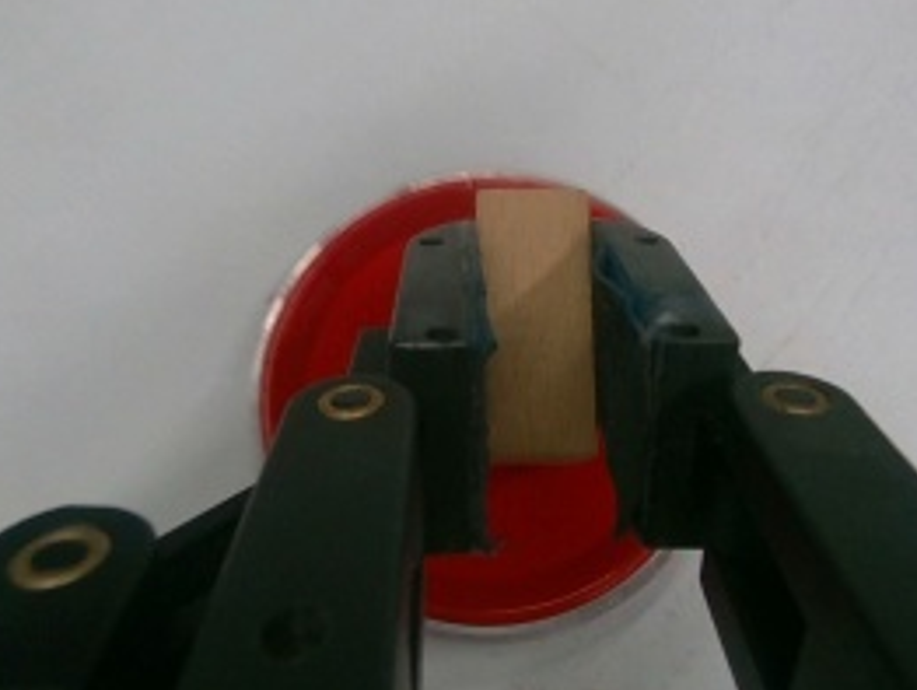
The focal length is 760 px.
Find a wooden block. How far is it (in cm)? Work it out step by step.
Position in the image: (533, 222)
Opposite edges: (532, 189), (541, 458)
Size in pixels = √((541 - 532)² + (458 - 189)²) = 269 px
Actual size ≈ 3.7 cm
Distance = focal length × actual size / size in pixels = 760 × 3.7 / 269 = 10.5 cm
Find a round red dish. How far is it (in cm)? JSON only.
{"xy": [558, 562], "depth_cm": 12.2}
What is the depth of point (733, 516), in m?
0.080
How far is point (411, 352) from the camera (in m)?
0.081
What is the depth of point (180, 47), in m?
0.161
